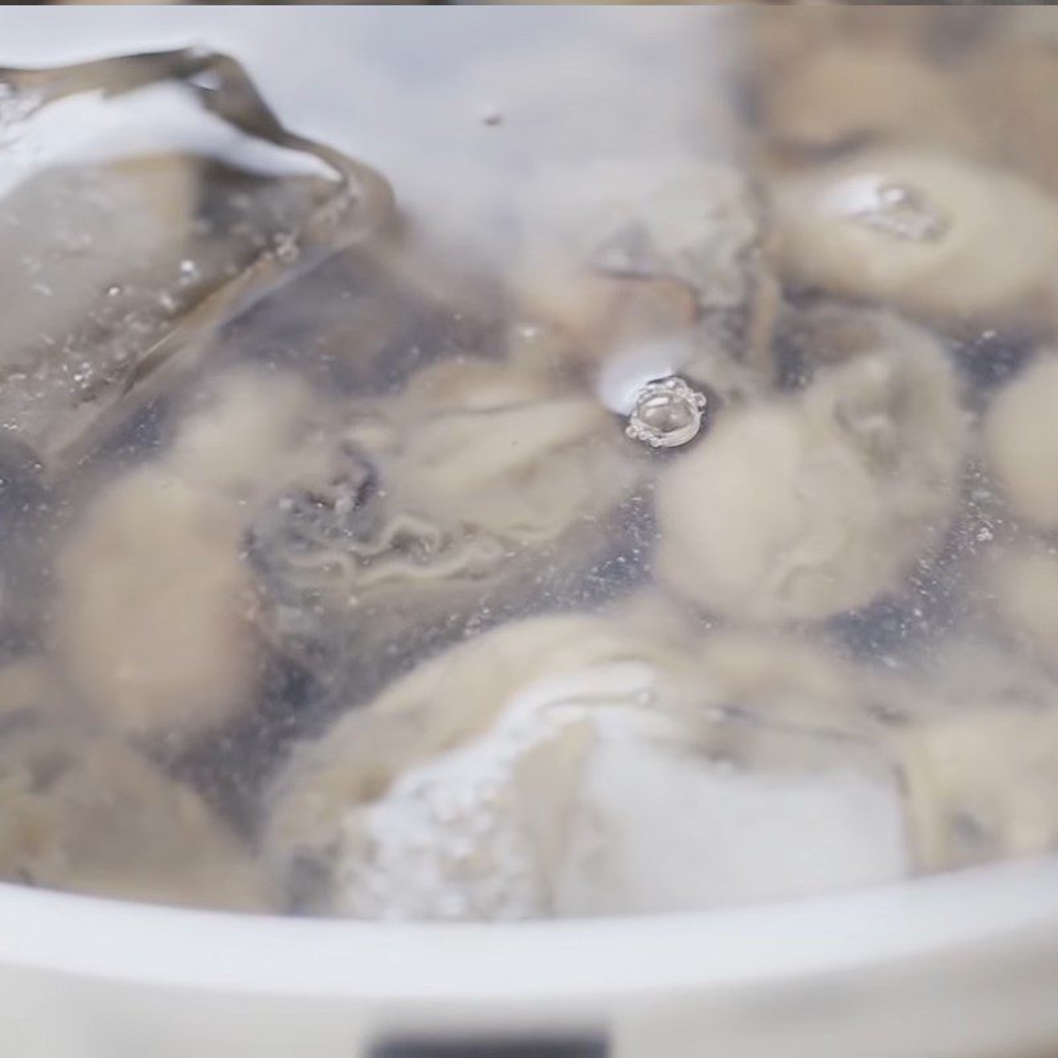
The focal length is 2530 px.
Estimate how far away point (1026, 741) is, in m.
0.28
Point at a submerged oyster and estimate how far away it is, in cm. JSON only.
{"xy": [573, 786], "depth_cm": 26.6}
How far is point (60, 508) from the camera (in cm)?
30.3
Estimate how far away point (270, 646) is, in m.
0.29
